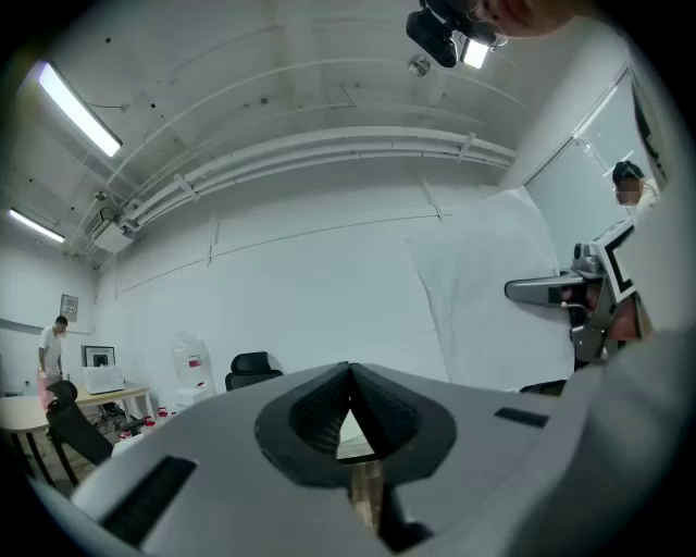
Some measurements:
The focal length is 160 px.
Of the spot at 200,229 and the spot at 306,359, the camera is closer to the spot at 306,359.
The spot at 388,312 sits 1.34 metres from the camera.
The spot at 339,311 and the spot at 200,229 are 1.99 metres apart.
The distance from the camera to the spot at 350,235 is 1.53 metres.
